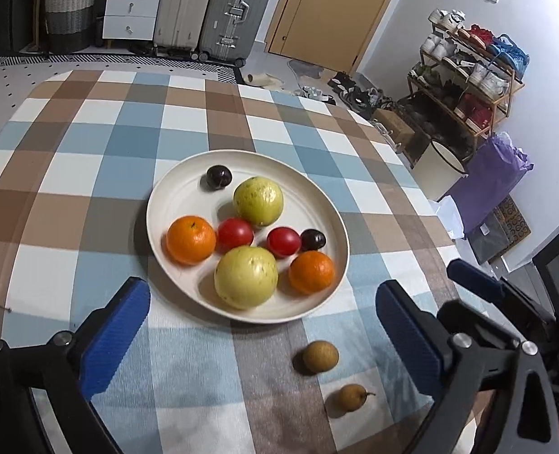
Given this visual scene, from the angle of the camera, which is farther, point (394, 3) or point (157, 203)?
point (394, 3)

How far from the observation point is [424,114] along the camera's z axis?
147.7 cm

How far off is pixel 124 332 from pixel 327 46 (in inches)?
101.84

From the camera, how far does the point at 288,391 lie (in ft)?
0.641

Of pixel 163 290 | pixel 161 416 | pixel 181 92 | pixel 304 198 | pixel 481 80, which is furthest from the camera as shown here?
pixel 481 80

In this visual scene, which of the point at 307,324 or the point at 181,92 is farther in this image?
the point at 181,92

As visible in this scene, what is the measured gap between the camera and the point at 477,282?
0.602ft

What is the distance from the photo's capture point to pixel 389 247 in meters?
0.342

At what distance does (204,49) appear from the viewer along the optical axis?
1438 mm

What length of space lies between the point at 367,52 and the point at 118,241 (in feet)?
8.728

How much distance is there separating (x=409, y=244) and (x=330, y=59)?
7.793 feet

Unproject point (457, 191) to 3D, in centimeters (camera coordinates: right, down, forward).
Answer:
(93.6, -16.2, 123.6)

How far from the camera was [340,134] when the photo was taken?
488 mm

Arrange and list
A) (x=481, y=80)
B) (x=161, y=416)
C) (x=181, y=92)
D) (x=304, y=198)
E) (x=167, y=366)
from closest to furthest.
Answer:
(x=161, y=416), (x=167, y=366), (x=304, y=198), (x=181, y=92), (x=481, y=80)

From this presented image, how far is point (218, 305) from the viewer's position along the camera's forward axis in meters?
0.215

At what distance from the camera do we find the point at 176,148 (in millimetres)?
314

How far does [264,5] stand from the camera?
1.268 m

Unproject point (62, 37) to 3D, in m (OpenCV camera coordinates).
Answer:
(-1.333, -1.131, 0.999)

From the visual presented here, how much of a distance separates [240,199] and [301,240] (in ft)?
0.237

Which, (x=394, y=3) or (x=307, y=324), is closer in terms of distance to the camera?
(x=307, y=324)

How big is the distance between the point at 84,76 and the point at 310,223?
447mm

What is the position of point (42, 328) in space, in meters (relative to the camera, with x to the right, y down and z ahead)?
(-0.178, 0.085, 0.144)

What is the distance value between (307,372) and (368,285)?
0.123 meters
